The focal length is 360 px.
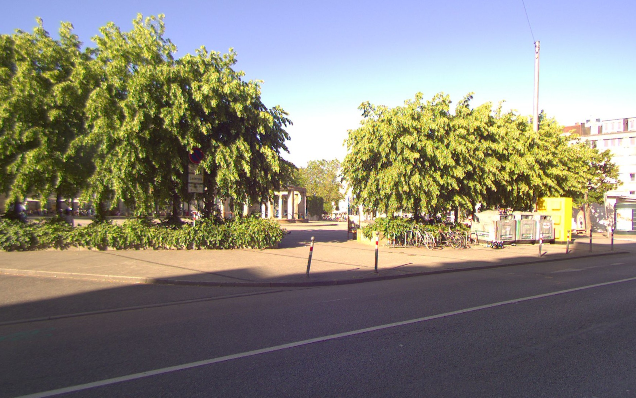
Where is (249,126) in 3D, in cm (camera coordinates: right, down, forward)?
(-272, -279, 1442)

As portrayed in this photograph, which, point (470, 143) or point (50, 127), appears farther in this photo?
point (470, 143)

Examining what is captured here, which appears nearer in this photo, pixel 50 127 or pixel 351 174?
pixel 50 127

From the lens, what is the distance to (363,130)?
17150 mm

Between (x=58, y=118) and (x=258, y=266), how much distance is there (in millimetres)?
8440

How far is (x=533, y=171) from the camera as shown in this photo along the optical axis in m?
18.3

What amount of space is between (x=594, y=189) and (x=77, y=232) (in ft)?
119

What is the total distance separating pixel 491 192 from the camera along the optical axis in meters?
19.3

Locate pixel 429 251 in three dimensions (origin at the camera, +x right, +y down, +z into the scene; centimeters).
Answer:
(430, 194, 1361)

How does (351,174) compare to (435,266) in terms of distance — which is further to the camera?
(351,174)

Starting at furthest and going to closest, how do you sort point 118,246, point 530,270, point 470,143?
point 470,143 > point 118,246 > point 530,270

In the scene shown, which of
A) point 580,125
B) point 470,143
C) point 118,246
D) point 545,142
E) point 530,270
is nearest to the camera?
point 530,270

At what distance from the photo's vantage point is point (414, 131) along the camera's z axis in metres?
15.5

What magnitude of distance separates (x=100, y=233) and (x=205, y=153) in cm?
447

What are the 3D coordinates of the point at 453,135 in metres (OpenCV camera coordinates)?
(6.36, -2.88, 16.76)

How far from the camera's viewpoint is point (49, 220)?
13291 millimetres

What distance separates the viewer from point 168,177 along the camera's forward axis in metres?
13.9

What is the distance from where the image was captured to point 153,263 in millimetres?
9877

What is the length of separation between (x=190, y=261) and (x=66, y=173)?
17.8ft

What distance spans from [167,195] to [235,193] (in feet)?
8.30

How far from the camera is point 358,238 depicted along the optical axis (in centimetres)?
1731

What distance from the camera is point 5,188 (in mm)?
12019

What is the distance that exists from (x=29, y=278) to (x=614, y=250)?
20.8 metres
